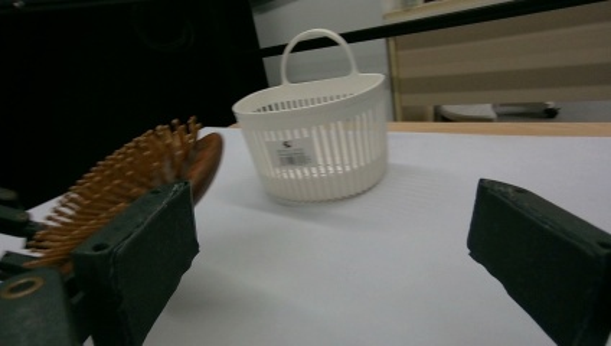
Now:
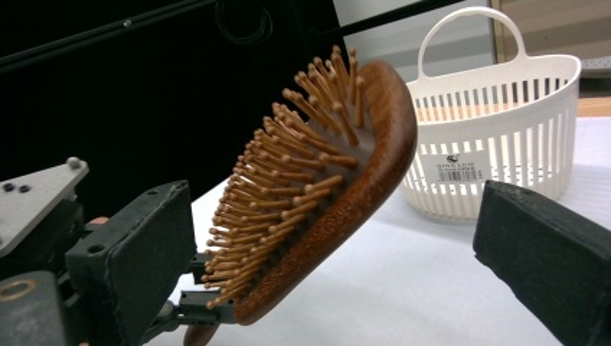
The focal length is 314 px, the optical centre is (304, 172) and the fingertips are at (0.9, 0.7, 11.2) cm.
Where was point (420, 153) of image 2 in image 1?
[264, 140]
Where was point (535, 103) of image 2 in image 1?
[342, 100]
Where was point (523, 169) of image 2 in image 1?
[341, 157]
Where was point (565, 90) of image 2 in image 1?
[366, 93]
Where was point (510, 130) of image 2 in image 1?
[326, 121]
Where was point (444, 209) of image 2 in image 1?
[288, 193]
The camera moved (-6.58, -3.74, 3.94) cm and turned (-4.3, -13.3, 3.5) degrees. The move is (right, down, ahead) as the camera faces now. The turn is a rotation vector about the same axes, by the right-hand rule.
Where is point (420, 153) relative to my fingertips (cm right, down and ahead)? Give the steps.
In image 1: (264, 140)
Lens distortion: small
Corrected for the turn = (264, 140) rotated by (4.3, 13.3, -3.5) degrees = (335, 116)
Disparity in x = 335 − 420 = -85 px
Pixels from centre = 335 − 304 = 31 px
Depth = (focal length × move right − pixels from centre × move ahead) / disparity = (314 × (-6.58) − 31 × 3.94) / (-85) = (-2066.12 − 122.14) / (-85) = -2188.26 / (-85) = 25.7 cm
Right of the camera = (x − centre x) × depth / focal length = (420 − 304) × 25.7 / 314 = 9.5 cm
Down from the camera = (y − centre y) × depth / focal length = (153 − 172) × 25.7 / 314 = -1.6 cm
Offset = (right, down, depth) − fingertips = (9.5, -1.6, 25.7) − (0.9, 0.7, 11.2) = (8.6, -2.3, 14.5) cm
If I closed now, would that point be between the fingertips? no
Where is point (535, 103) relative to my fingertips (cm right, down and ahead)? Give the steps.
In image 1: (342, 100)
Lens distortion: small
Corrected for the turn = (342, 100) rotated by (4.3, 13.3, -3.5) degrees = (415, 65)
Disparity in x = 415 − 535 = -120 px
Pixels from centre = 415 − 304 = 111 px
Depth = (focal length × move right − pixels from centre × move ahead) / disparity = (314 × (-6.58) − 111 × 3.94) / (-120) = (-2066.12 − 437.34) / (-120) = -2503.46 / (-120) = 20.9 cm
Right of the camera ≈ 15.5 cm
Down from the camera ≈ -4.7 cm
Offset = (right, down, depth) − fingertips = (15.5, -4.7, 20.9) − (0.9, 0.7, 11.2) = (14.6, -5.4, 9.7) cm
If I closed now, would that point be between the fingertips? no
